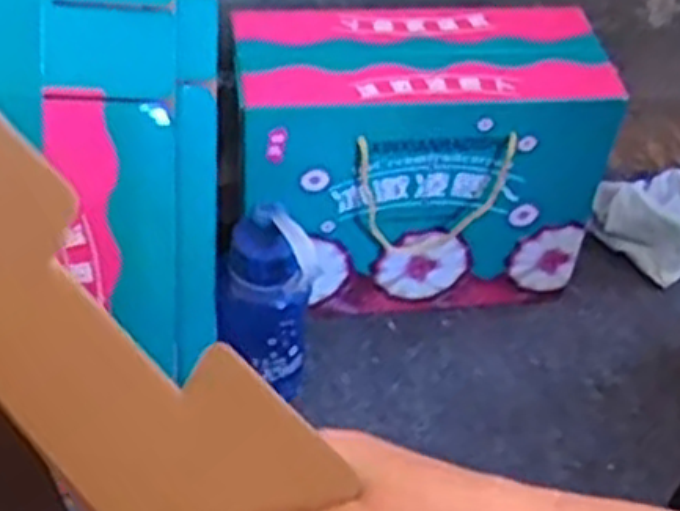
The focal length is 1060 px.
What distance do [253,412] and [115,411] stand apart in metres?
0.06

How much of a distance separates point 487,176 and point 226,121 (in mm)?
249

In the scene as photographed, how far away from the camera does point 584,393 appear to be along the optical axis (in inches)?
40.65

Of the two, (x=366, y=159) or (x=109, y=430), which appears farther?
(x=366, y=159)

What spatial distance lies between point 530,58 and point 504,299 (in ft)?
0.88

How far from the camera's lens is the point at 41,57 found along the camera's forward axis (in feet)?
2.58

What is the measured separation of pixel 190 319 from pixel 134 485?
19.19 inches

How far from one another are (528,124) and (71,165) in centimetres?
38.9

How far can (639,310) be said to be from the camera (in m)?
1.13

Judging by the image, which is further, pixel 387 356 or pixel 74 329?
pixel 387 356

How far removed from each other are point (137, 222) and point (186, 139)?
2.97 inches

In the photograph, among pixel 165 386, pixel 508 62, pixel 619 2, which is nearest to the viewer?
pixel 165 386

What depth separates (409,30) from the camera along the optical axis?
98.5cm

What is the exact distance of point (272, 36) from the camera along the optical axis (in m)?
0.99

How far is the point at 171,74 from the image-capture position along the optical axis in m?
0.81

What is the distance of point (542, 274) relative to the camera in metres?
1.08

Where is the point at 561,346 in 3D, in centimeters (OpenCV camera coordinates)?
(22.8, 9.4, 107.7)

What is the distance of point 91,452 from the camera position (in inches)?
15.53

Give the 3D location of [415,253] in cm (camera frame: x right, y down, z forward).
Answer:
(7.4, -0.1, 103.3)

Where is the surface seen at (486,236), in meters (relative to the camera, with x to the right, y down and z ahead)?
(0.143, -0.018, 1.034)

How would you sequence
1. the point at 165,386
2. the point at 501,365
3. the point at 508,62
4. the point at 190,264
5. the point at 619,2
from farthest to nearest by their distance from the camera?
the point at 619,2
the point at 501,365
the point at 508,62
the point at 190,264
the point at 165,386

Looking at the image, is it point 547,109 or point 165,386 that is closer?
point 165,386

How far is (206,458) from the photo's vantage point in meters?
0.36
